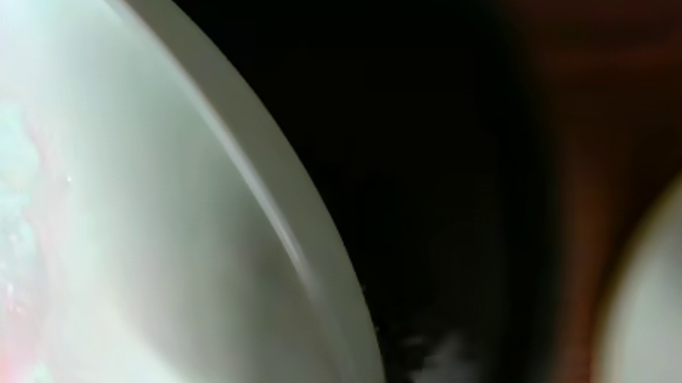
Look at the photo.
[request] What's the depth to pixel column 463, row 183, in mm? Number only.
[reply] 205
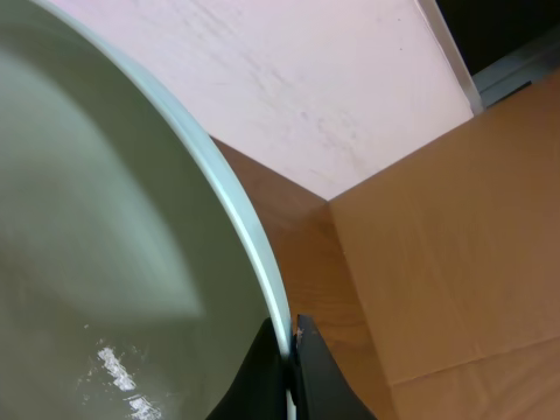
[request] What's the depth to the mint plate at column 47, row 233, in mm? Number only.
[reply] 119
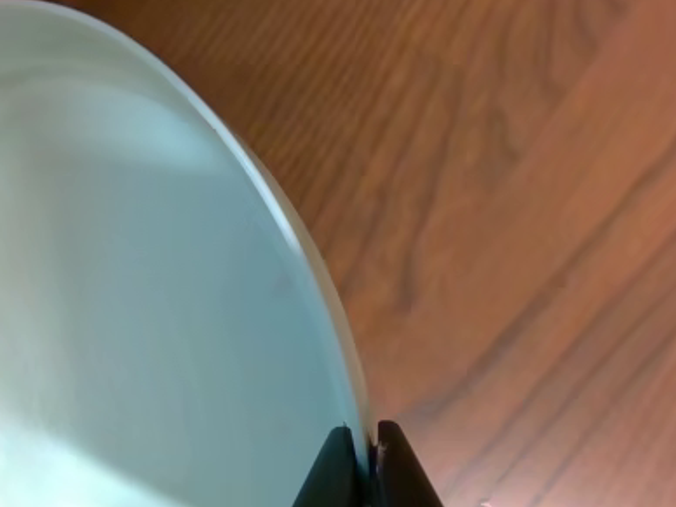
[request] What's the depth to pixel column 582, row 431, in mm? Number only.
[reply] 216
